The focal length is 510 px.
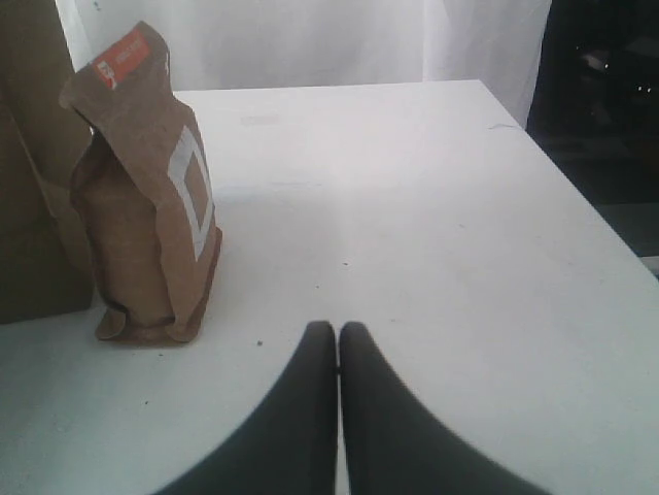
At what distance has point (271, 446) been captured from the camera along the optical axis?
0.069 metres

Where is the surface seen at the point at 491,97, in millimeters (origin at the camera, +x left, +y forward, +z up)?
(-221, 689, 175)

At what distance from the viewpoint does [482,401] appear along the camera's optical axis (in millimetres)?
300

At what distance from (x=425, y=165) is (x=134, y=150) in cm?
33.6

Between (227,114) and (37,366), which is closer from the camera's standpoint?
(37,366)

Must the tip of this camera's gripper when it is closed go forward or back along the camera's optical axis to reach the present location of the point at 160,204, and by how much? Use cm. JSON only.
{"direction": "forward", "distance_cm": 16.4}

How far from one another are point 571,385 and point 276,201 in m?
0.287

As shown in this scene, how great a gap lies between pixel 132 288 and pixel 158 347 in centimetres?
4.6

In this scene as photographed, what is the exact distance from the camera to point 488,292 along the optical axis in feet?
1.236

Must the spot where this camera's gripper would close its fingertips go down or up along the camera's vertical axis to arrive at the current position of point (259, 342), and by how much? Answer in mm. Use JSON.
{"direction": "down", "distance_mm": 45}

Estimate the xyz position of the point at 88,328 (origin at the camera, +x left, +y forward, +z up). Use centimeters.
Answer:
(16.5, 35.1, -6.9)

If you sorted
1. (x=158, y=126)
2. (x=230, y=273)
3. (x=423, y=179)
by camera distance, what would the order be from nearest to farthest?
(x=158, y=126) < (x=230, y=273) < (x=423, y=179)

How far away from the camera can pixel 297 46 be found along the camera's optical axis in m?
0.766

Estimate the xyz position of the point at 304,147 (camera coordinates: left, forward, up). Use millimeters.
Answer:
(27, 570, 89)

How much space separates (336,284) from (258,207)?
12.7cm

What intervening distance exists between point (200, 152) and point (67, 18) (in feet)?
1.650

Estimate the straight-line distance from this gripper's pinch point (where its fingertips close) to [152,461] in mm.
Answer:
201

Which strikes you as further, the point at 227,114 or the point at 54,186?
the point at 227,114

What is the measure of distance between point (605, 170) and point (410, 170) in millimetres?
1325

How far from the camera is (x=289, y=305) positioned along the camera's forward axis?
1.203 feet

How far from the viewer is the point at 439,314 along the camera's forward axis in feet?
1.176

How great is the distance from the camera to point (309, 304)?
1.205 feet

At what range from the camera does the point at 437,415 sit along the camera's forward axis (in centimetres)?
29.4

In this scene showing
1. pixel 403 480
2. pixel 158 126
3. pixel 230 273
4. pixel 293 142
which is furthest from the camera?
pixel 293 142

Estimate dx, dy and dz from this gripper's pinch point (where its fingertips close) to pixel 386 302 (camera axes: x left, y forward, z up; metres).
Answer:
(-0.043, 0.248, -0.023)

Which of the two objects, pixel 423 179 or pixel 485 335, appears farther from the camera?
pixel 423 179

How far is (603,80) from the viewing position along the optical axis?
1468mm
